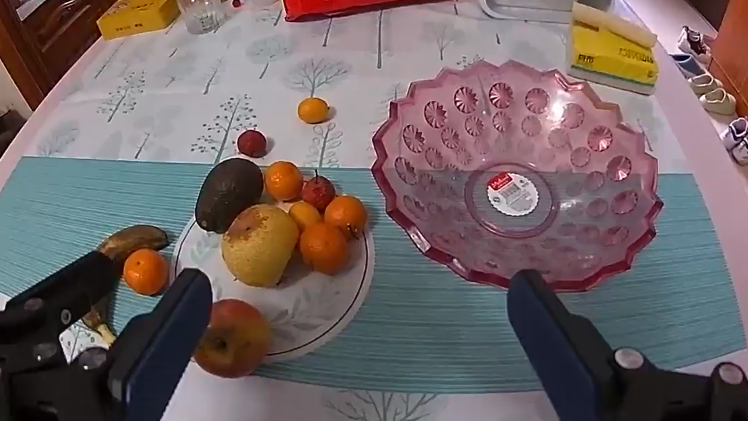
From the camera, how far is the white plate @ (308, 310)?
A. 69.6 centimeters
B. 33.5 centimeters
B

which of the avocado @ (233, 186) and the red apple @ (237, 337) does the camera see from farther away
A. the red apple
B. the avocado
B

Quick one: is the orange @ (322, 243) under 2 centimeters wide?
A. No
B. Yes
A

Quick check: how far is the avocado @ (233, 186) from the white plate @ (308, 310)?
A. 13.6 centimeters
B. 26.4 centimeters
A

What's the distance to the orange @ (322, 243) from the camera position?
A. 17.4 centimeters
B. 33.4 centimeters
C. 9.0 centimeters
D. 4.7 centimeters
B

